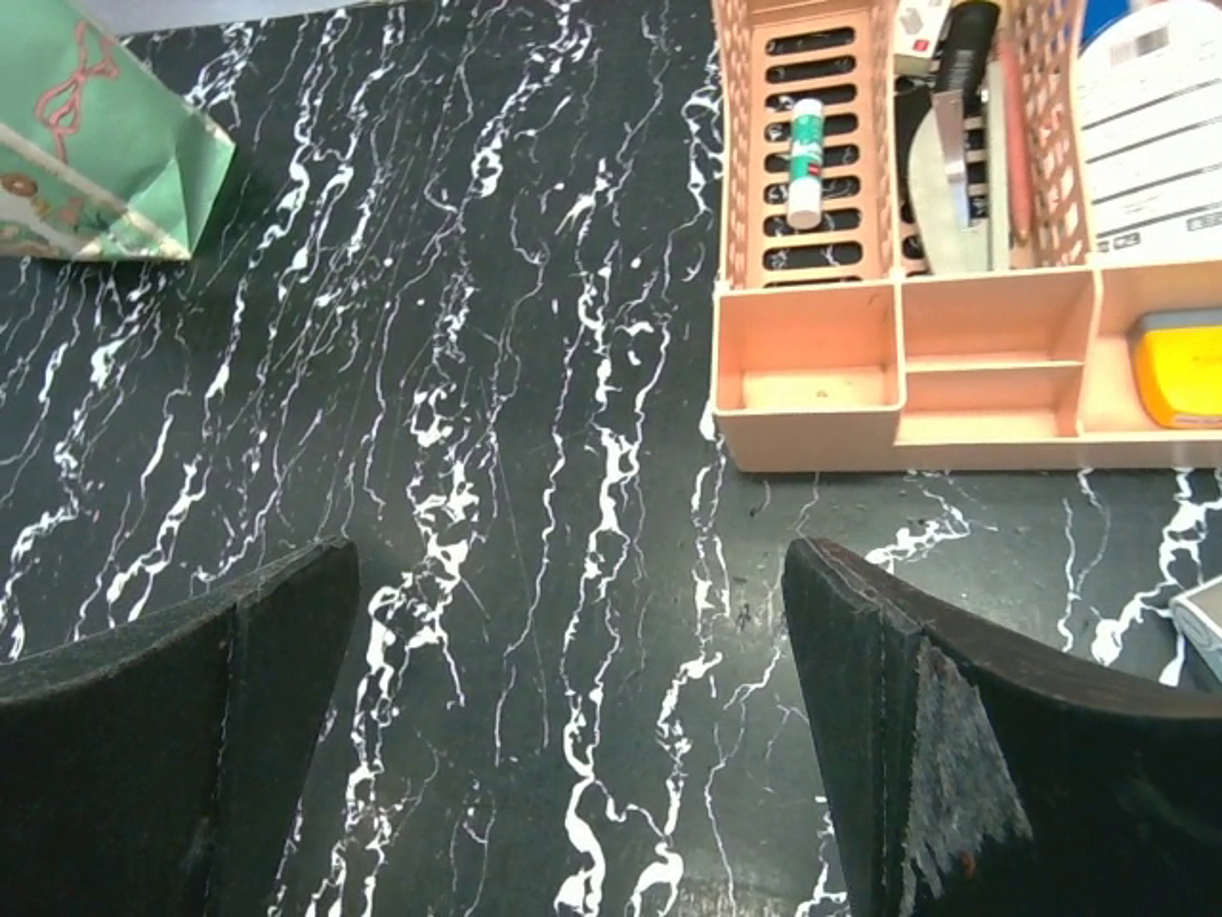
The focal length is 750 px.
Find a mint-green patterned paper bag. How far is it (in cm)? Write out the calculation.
Position in the image: (111, 167)
Edges: (116, 41), (116, 258)
Size in the image = 258 - 41 = 217 px
Real size: about 15.5 cm
Distance = focal length * real size / size in the image = 750 * 15.5 / 217 = 53.6 cm
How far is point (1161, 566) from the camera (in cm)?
35.1
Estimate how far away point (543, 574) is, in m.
0.437
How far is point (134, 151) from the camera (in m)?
0.549
